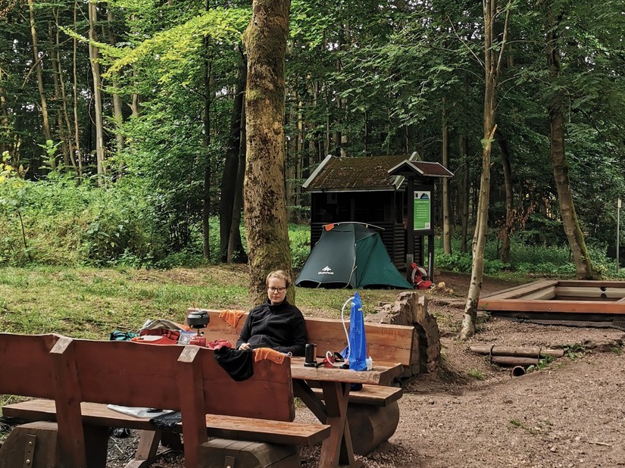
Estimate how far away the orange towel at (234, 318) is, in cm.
575.0
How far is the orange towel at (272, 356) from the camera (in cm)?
355.5
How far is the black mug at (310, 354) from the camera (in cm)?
433.6
